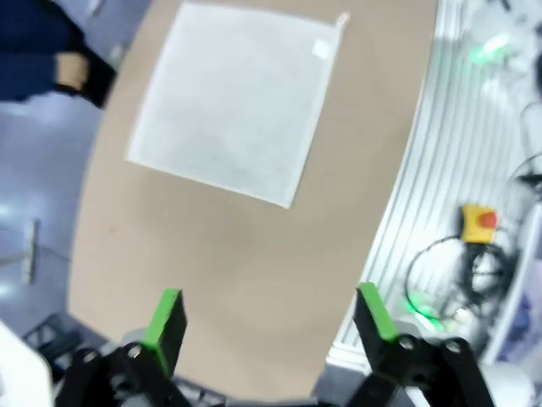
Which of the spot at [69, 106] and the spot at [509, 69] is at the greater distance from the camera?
The spot at [69, 106]
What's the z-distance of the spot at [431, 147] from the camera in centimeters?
62 cm
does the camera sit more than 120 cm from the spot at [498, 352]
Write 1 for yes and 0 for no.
0
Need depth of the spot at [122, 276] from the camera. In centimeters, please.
59 cm
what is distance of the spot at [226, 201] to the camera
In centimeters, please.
55 cm
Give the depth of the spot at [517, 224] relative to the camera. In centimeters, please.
60 cm
